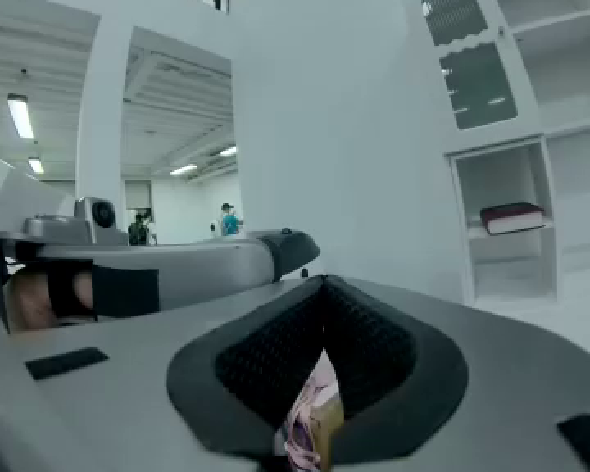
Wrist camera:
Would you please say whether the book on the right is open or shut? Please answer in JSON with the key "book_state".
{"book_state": "shut"}
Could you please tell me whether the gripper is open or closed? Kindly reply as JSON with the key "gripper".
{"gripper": "open"}
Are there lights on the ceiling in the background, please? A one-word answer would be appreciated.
Yes
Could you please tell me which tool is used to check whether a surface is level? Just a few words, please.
A spirit level
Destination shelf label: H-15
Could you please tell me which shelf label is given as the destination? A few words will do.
Shelf H-15
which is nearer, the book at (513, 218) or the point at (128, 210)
The book at (513, 218).
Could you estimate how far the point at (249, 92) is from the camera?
58.0 inches.
